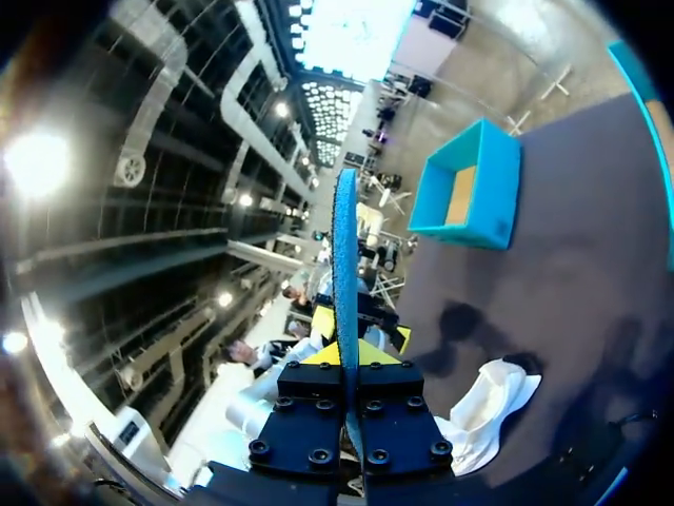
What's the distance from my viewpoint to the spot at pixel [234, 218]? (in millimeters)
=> Around 6056mm
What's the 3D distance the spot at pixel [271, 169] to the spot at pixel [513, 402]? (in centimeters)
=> Around 776.7cm
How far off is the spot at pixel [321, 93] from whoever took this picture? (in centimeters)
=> Around 598.1cm
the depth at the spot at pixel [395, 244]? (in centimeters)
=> Around 373.4cm
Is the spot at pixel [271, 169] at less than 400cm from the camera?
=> No
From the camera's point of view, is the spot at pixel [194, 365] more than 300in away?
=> No
